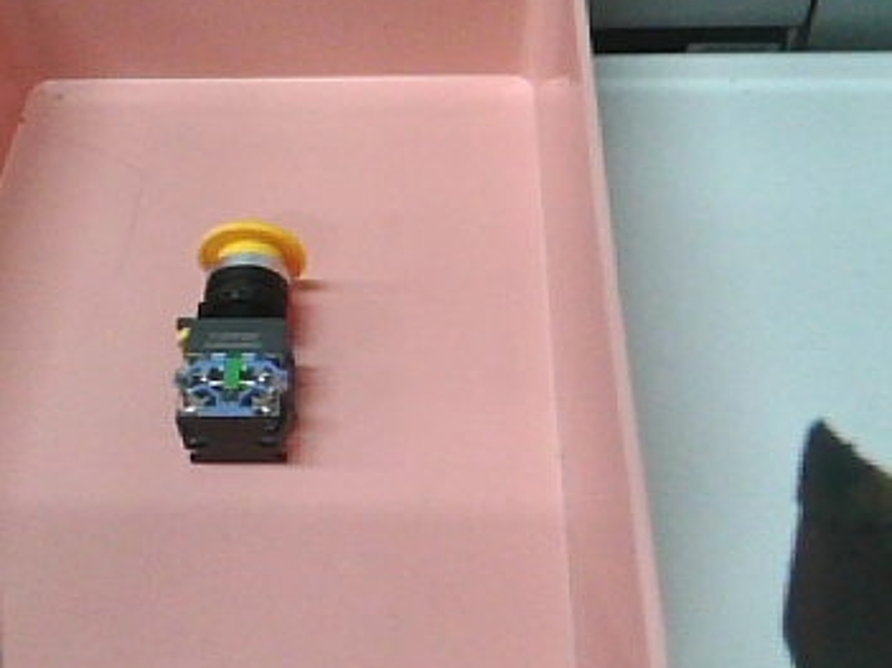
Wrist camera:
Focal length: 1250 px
I need the distance between the fingertips and the yellow cap. [cm] Use a full sentence. -> The yellow cap sits 32.3 cm from the gripper's fingertips.
Please report the distance between the fingertips and the pink bin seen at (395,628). [cm] Use a full sentence. -> The distance separating the pink bin from the fingertips is 27.1 cm.
